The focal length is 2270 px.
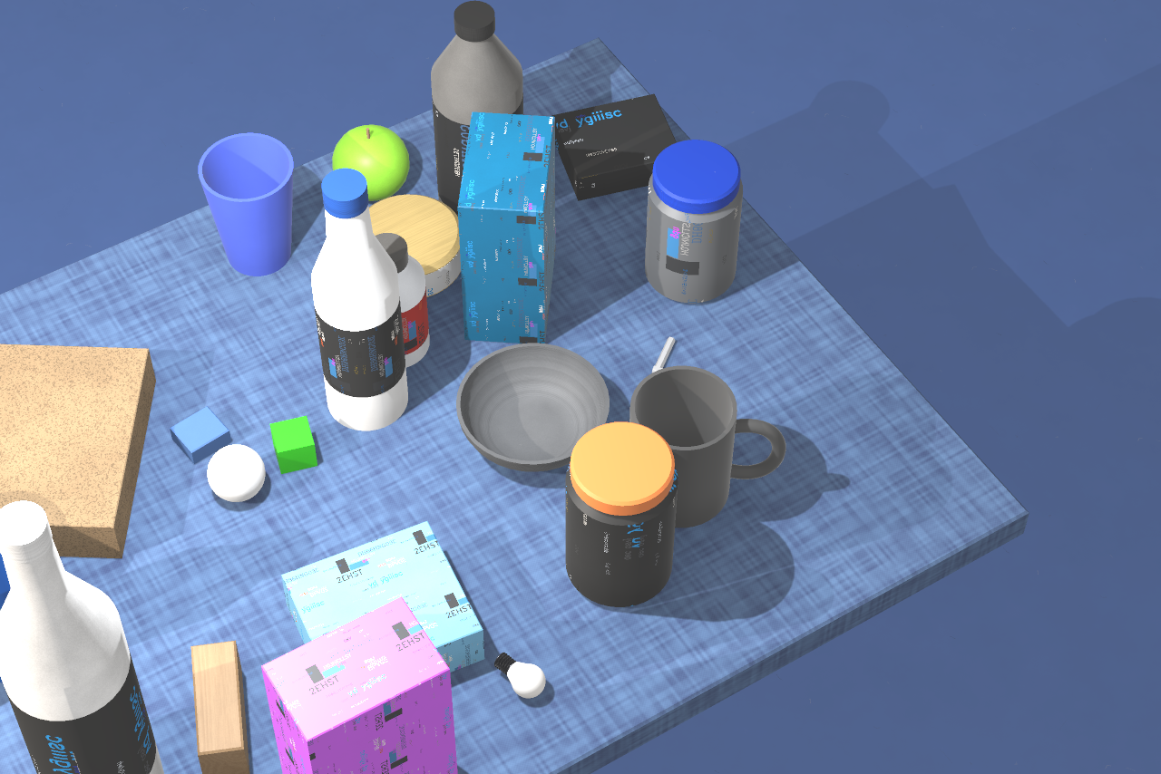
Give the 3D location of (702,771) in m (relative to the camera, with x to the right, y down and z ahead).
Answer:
(0.117, 0.370, 2.184)

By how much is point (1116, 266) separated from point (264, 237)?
1.216 meters

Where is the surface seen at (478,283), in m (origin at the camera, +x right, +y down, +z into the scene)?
(-0.075, -0.076, 1.663)

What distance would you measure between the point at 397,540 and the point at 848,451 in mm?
340

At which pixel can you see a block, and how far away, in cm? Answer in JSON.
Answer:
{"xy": [200, 434], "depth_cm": 164.2}

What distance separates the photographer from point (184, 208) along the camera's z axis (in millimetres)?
2630

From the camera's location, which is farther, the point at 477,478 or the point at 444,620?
the point at 477,478

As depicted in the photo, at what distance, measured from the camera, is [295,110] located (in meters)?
2.731

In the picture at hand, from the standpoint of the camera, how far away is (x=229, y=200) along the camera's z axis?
1674 millimetres

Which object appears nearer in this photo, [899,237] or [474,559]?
[474,559]

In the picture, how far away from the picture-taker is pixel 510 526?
5.291 feet

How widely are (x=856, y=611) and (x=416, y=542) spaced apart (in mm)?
309

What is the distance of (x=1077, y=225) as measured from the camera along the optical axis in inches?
103.30

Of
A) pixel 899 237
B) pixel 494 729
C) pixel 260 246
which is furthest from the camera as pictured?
pixel 899 237

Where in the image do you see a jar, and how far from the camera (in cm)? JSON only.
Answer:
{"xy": [620, 514], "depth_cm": 148.1}

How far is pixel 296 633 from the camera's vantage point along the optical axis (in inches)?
61.28

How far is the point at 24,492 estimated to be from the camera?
157.9cm

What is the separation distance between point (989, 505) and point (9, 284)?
133.5cm

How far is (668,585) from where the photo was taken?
1583 mm
